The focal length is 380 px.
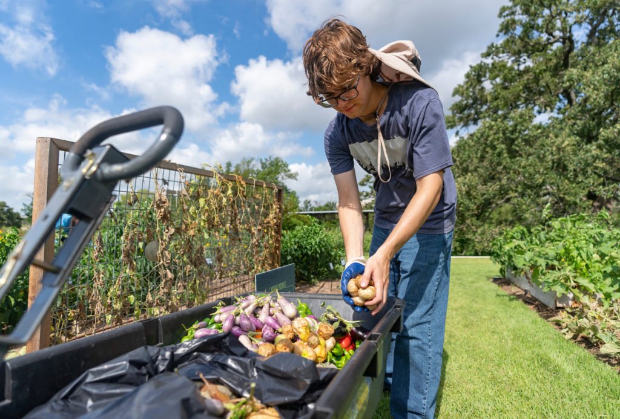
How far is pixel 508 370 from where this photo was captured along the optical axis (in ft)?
9.72

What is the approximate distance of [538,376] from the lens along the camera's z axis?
282cm

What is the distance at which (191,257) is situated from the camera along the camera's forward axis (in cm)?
346

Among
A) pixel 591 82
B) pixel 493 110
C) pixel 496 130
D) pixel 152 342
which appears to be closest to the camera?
pixel 152 342

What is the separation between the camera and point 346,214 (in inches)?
91.0

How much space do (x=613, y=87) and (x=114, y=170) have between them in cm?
1364

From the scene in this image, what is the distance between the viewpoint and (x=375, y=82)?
1970 mm

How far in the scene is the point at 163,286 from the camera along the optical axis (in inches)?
125

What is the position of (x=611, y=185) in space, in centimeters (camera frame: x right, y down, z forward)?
(839, -66, 1068)

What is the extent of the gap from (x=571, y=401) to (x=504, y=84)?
16.1m

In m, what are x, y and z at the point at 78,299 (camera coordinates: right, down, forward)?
(-1.59, 0.62, 2.62)

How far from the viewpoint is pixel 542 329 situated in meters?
3.91

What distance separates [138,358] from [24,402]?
31 centimetres

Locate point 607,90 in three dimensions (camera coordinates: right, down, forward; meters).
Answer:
(8.27, -3.31, 10.65)

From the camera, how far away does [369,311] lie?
1.90 m

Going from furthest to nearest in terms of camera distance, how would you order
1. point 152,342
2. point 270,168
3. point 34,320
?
point 270,168, point 152,342, point 34,320

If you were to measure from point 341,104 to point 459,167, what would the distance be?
15.0 m

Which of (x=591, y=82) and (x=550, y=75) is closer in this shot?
(x=591, y=82)

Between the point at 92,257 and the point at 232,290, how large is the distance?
1.85m

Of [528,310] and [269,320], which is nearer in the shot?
[269,320]

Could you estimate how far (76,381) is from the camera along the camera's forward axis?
989mm

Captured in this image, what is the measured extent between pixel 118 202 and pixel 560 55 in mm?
16328

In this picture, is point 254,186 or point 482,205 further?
point 482,205
